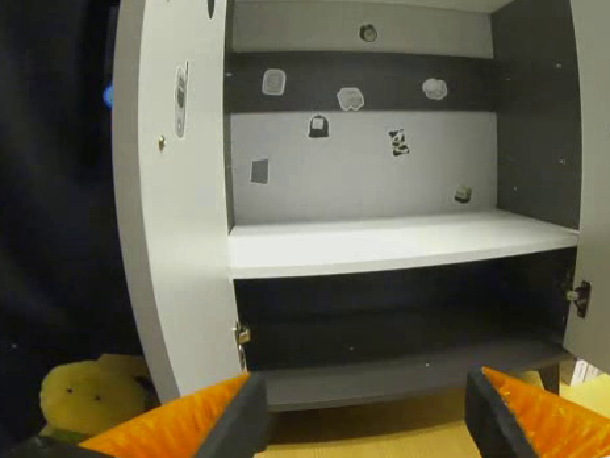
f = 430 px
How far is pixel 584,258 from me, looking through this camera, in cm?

46 cm.

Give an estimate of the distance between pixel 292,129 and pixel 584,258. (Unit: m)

0.50 m.

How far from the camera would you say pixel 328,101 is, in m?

0.68 m.

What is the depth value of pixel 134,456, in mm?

94 mm.

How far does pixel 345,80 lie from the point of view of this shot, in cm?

67 cm.

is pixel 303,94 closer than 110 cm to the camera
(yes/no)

Yes.

